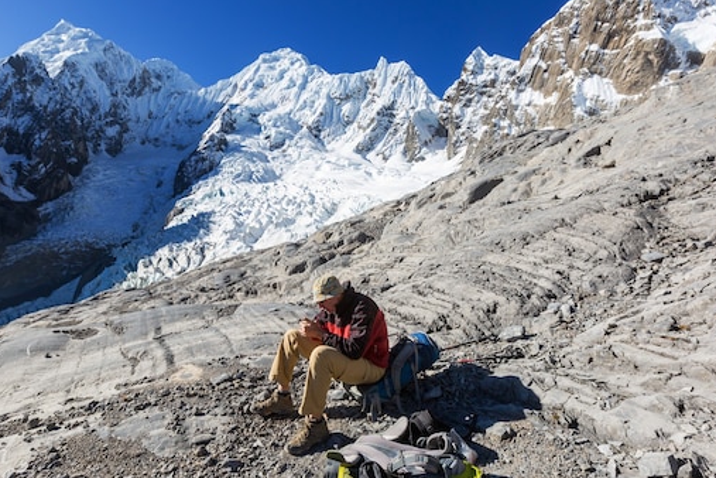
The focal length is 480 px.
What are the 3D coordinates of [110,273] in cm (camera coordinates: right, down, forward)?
(-2045, 286, 3946)

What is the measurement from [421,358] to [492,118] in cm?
7254

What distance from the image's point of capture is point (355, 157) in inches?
3006

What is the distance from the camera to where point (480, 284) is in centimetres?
852

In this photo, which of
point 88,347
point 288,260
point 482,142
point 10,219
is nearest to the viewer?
point 88,347

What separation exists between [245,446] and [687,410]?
148 inches

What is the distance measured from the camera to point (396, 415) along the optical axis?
4720mm

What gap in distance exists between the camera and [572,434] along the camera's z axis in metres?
4.10

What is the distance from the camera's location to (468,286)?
8647 millimetres

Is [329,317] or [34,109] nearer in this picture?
[329,317]

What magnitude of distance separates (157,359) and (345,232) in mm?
12026

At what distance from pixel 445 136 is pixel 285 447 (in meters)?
79.3

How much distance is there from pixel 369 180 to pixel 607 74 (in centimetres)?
3226

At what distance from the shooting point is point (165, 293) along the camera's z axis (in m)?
18.2

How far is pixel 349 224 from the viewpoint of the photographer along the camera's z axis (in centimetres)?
2169

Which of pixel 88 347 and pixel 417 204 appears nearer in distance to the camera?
pixel 88 347

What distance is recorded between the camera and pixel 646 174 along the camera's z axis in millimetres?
10308

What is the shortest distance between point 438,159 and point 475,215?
63.0 metres

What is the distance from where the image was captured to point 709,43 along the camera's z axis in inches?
2196

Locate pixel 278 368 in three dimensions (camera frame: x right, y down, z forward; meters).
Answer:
(-0.79, 1.28, 4.80)

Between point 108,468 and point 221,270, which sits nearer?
point 108,468

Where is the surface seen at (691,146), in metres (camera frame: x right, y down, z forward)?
(7.27, -2.02, 10.78)

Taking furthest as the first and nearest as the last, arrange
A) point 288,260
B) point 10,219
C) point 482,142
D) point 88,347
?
1. point 482,142
2. point 10,219
3. point 288,260
4. point 88,347
